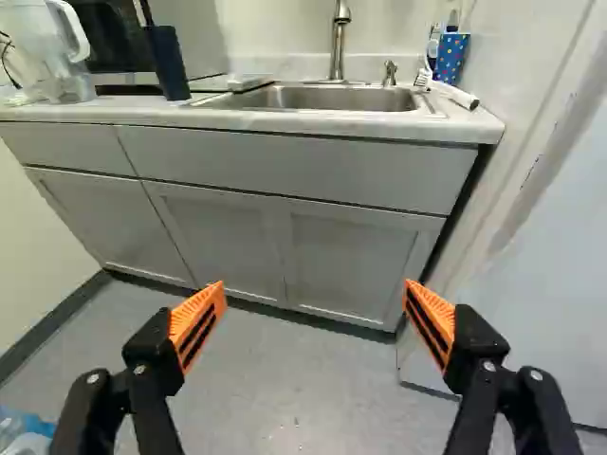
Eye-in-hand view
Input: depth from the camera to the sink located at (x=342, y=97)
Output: The estimated depth of the sink located at (x=342, y=97) from the camera is 83.6 centimeters.
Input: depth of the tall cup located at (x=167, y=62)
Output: The estimated depth of the tall cup located at (x=167, y=62) from the camera is 57.8 centimeters.
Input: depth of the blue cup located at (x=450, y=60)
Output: The estimated depth of the blue cup located at (x=450, y=60) from the camera is 68.6 centimeters.
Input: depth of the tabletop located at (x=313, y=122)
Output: The estimated depth of the tabletop located at (x=313, y=122) from the camera is 47.8 centimeters.
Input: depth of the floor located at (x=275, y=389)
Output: The estimated depth of the floor located at (x=275, y=389) from the camera is 82.3 centimeters.
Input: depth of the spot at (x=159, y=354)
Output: The estimated depth of the spot at (x=159, y=354) from the camera is 10.8 centimeters.
